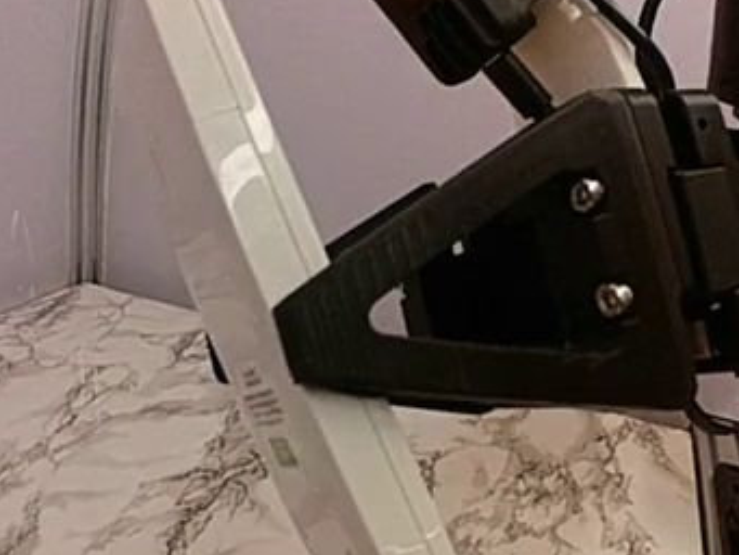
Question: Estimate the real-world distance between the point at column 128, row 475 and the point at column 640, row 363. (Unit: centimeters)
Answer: Around 42.6 cm.

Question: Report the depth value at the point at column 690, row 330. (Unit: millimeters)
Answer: Around 137 mm.

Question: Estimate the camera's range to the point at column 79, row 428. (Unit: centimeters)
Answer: Around 52.6 cm.

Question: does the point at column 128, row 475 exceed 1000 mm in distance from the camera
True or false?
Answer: False.

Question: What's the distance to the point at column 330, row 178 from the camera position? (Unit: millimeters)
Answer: Around 753 mm.

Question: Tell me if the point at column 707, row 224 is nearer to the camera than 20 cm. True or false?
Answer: True.

